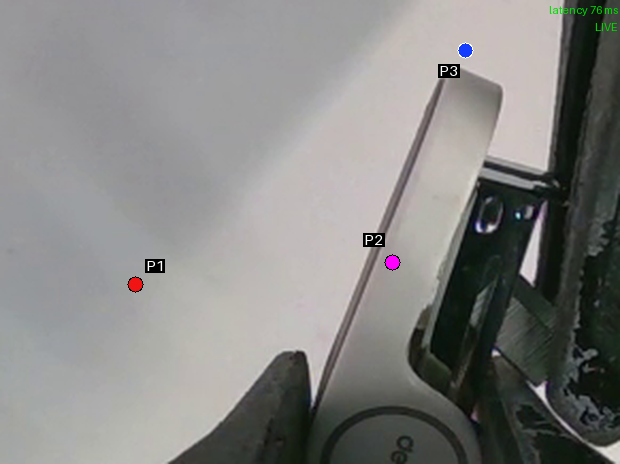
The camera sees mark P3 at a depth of 26 cm.
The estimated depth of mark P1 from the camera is 27 cm.
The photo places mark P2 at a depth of 12 cm.
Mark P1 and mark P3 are 12 cm apart.
